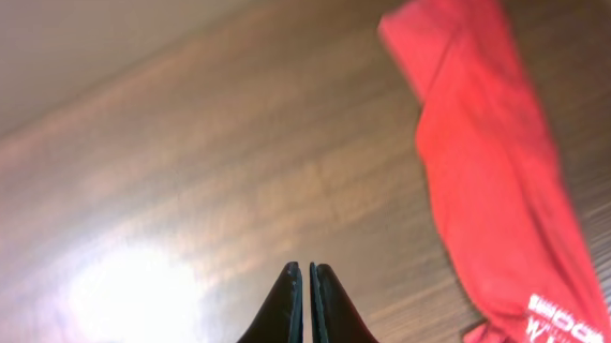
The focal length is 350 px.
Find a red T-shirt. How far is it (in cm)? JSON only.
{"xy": [488, 174], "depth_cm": 43.6}
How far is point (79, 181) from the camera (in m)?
0.552
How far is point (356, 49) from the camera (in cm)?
52.9
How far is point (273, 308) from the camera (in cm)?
6.7
